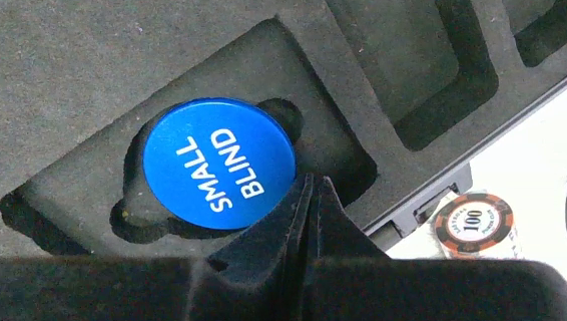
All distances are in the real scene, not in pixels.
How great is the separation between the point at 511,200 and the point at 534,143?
3.7cm

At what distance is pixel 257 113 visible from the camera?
0.440ft

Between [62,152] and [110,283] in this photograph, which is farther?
[62,152]

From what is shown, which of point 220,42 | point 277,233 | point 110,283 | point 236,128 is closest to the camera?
point 110,283

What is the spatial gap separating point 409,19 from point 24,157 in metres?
0.12

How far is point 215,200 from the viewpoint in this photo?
0.486 feet

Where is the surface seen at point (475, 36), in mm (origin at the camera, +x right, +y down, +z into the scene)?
(64, -41, 137)

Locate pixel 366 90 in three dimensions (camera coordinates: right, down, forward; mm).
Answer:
(25, -21, 131)

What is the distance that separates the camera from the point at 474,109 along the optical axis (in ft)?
0.48

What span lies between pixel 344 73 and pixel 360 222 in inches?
2.16

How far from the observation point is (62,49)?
0.11 metres

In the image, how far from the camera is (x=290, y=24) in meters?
0.12

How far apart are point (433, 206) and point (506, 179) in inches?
3.95

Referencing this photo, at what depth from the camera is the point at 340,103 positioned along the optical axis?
13.1cm

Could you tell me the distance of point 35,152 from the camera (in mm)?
116

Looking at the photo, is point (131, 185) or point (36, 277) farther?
point (131, 185)

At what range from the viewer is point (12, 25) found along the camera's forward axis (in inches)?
4.03

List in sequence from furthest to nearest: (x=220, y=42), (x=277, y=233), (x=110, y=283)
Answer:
(x=220, y=42) → (x=277, y=233) → (x=110, y=283)

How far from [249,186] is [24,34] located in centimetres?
7.4

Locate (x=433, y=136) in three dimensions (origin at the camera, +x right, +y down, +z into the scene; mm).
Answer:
(53, -8, 148)

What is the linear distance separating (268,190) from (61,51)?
72 millimetres

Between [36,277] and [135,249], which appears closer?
[36,277]

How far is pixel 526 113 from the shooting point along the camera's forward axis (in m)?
0.15
